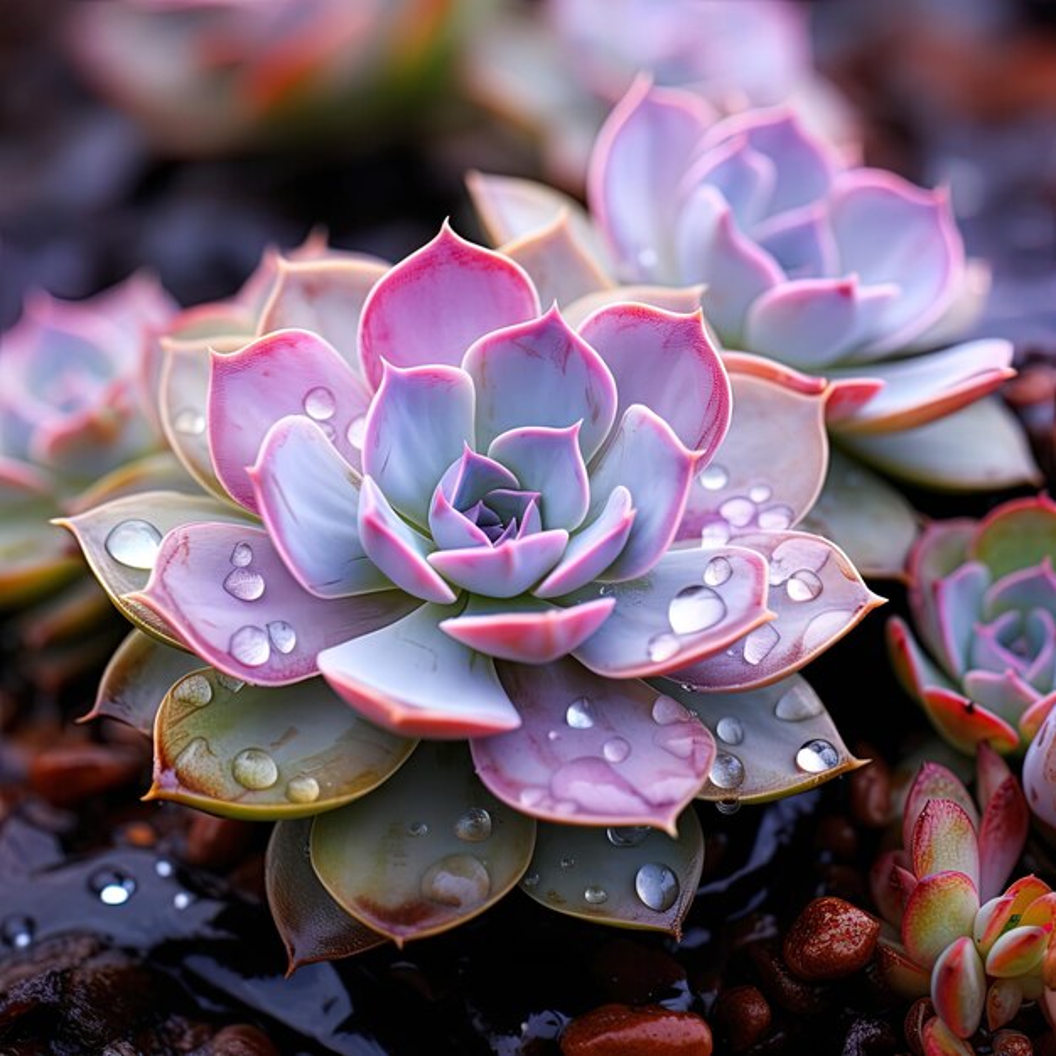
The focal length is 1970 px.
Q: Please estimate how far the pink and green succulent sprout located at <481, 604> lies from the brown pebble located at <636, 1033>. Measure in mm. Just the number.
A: 56
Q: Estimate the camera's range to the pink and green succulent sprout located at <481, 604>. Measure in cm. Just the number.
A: 24.0
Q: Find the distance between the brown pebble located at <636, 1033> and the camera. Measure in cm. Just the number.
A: 24.1
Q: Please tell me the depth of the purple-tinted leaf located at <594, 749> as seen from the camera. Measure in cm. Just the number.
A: 23.0
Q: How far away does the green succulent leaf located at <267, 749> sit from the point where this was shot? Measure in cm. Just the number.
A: 23.4
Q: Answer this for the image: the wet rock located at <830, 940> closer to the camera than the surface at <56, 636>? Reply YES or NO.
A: YES
